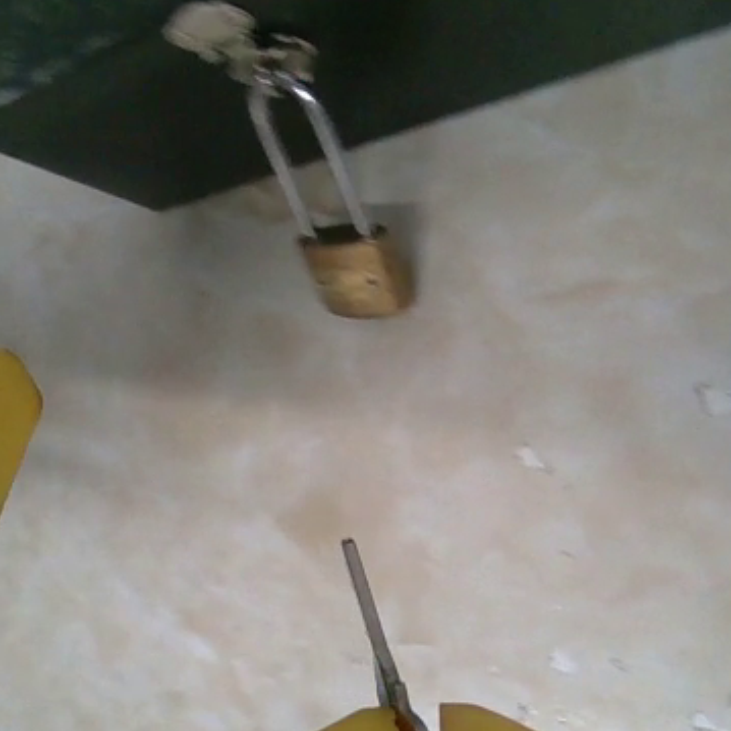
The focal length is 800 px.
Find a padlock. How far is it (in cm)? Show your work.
Location: (355, 263)
Edges: (256, 68), (380, 316)
Apparent size = sqrt((380 - 256)^2 + (316 - 68)^2) = 277 px
Physical size: about 7.4 cm
Distance = focal length * physical size / apparent size = 800 * 7.4 / 277 = 21.4 cm
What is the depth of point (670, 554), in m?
0.198
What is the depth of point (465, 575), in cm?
23.0
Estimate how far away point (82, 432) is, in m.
0.332
